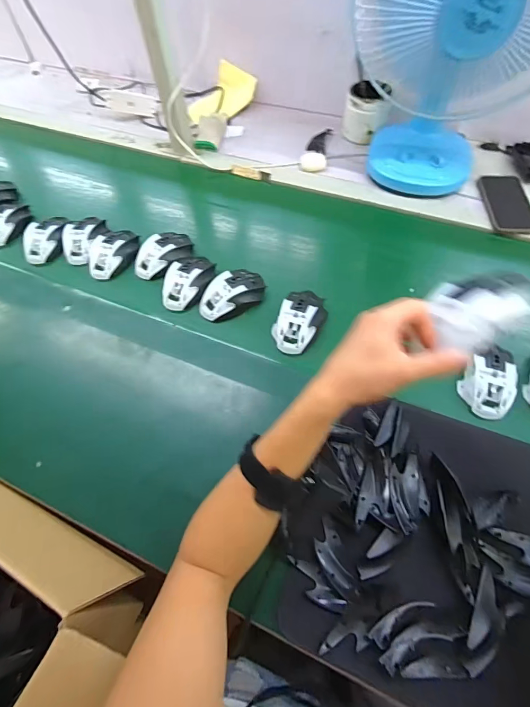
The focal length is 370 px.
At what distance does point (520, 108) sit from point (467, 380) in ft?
4.978

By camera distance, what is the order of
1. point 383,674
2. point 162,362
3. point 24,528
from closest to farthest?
1. point 383,674
2. point 24,528
3. point 162,362

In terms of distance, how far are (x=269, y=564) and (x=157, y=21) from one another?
2.822 ft

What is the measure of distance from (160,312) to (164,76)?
1.537 feet

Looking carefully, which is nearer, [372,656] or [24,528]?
[372,656]

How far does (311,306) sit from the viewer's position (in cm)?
55.6

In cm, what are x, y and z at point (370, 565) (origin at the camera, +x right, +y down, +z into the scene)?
(11.5, 23.2, 40.0)

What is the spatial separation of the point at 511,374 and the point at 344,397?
30.7cm

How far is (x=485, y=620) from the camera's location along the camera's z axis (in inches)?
14.49

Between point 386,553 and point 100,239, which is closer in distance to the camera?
point 386,553

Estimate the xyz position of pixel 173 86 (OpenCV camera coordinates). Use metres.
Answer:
(-0.179, -0.520, 0.713)

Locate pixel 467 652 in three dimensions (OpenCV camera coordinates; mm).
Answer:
(201, 297, 363)

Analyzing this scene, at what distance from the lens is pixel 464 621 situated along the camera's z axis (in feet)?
1.214

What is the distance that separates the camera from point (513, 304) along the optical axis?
0.305m

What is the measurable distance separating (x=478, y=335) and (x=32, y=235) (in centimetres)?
74.5

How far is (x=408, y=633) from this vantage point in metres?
0.371

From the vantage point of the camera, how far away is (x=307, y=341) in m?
0.547

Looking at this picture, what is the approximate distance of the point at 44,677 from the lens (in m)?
0.296

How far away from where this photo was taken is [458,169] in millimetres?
693

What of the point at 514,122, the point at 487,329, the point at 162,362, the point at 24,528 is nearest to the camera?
the point at 487,329

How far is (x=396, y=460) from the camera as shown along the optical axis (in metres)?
0.439

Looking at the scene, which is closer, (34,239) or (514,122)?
(34,239)

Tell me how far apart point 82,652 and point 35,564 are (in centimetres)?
9.8
